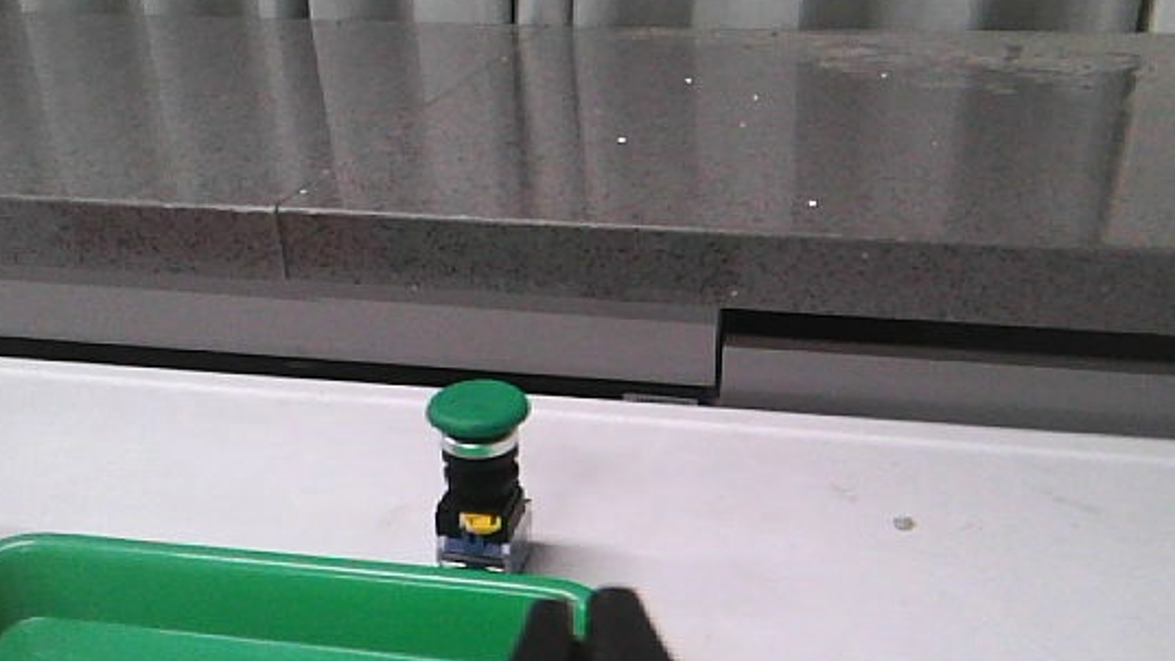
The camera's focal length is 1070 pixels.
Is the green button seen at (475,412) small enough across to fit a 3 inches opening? Yes.
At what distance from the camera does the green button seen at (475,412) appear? 16 inches.
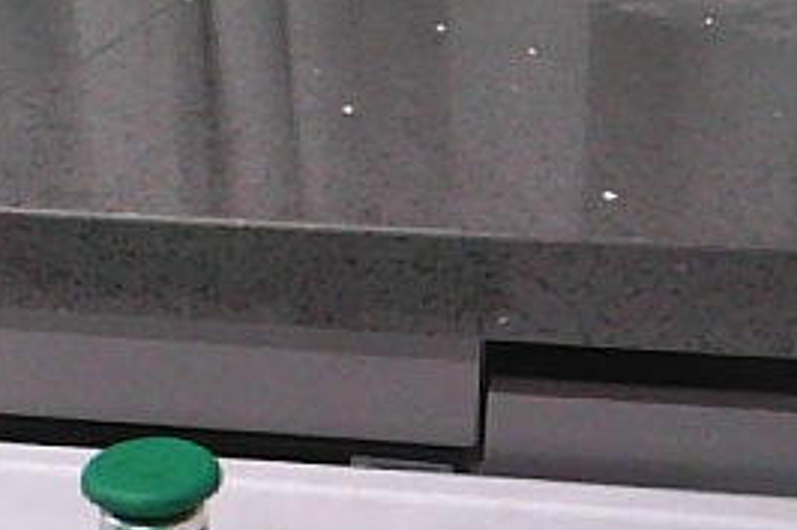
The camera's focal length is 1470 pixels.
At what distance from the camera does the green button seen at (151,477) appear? 16 inches.
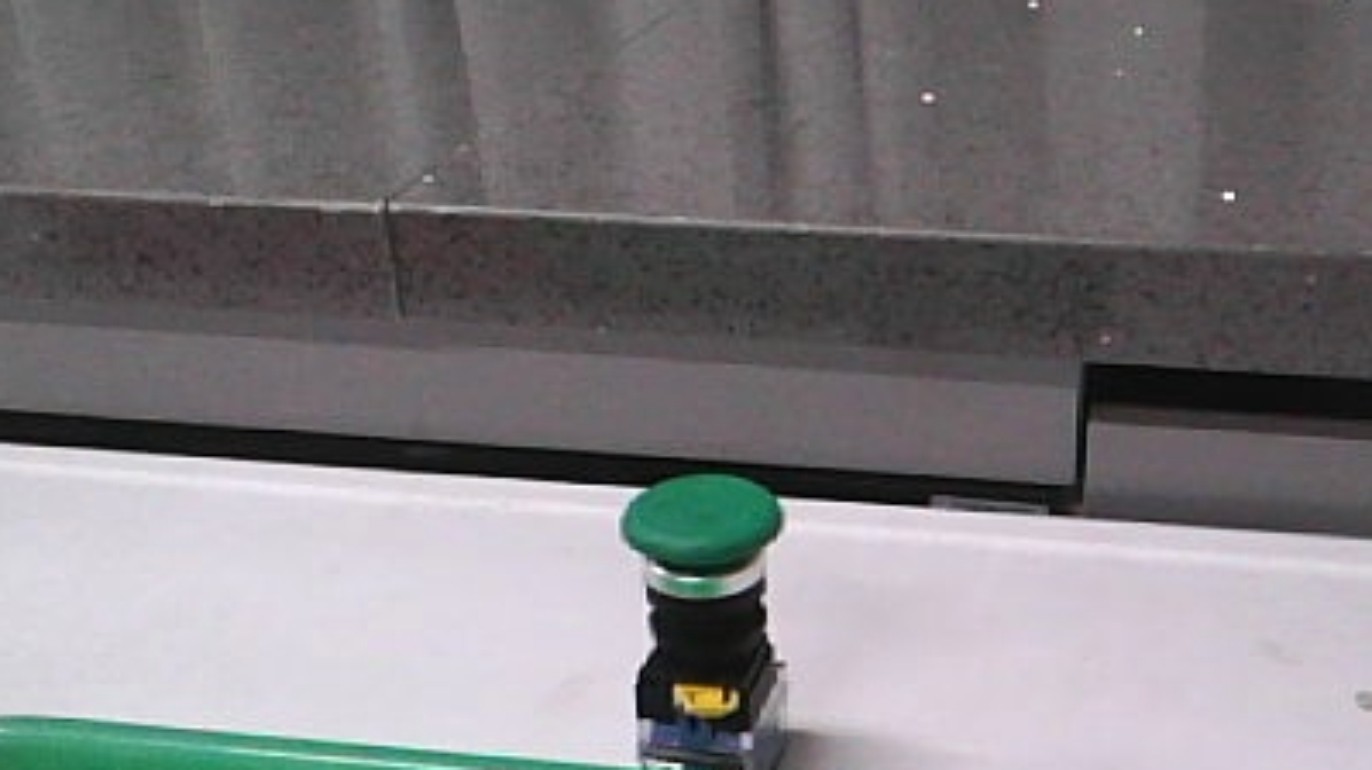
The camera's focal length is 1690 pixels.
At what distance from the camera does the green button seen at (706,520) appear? 16 inches.
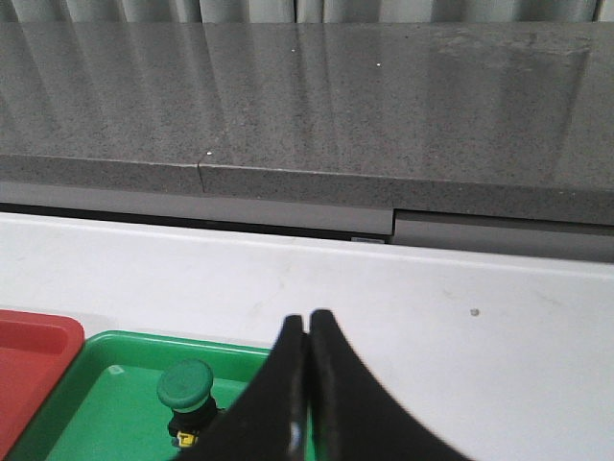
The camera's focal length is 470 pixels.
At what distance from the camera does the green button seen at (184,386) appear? 13 inches.
